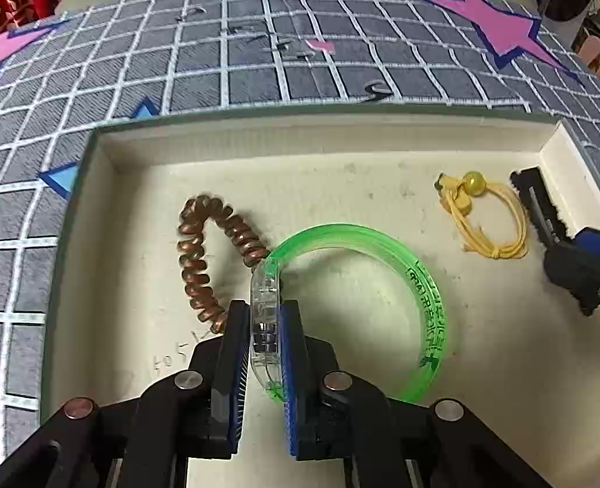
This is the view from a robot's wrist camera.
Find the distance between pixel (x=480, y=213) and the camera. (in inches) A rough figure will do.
The depth is 7 inches.

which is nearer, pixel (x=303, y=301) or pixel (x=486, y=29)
Pixel (x=303, y=301) is the nearer one.

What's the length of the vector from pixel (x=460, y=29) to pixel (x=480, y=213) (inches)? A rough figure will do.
It comes to 9 inches.

